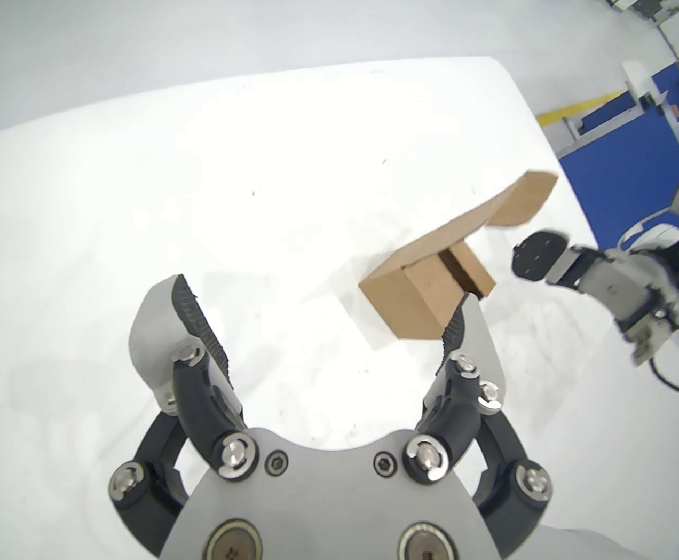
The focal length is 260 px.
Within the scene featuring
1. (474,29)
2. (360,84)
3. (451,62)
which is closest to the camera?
(360,84)

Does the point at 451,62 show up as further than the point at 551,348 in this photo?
Yes

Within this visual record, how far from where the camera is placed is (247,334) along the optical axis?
230 mm

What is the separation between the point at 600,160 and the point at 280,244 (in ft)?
3.669

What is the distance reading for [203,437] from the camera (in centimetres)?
6.0

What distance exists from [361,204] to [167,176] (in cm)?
20.3

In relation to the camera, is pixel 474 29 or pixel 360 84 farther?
pixel 474 29

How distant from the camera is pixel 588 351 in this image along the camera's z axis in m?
0.441

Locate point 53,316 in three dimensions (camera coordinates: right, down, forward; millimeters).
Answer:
(-220, 28, 174)

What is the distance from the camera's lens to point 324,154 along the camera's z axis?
301 millimetres

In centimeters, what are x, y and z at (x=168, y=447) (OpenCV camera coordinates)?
(-5.3, 5.1, 7.2)

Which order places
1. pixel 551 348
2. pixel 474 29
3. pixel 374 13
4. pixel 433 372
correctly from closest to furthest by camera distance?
1. pixel 433 372
2. pixel 551 348
3. pixel 374 13
4. pixel 474 29

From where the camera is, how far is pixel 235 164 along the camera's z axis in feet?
0.841

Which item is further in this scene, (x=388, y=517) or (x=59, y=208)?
(x=59, y=208)

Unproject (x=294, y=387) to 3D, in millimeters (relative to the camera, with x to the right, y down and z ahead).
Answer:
(-43, 102, 238)

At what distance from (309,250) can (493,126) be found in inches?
16.82

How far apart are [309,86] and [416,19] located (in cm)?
203.0

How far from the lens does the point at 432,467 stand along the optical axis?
0.176ft

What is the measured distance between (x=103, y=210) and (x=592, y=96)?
425.7 cm

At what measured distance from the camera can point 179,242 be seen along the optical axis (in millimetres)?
221

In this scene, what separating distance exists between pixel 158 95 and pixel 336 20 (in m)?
1.618

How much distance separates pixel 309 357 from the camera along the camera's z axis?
0.249m

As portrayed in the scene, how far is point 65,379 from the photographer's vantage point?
17.0 centimetres
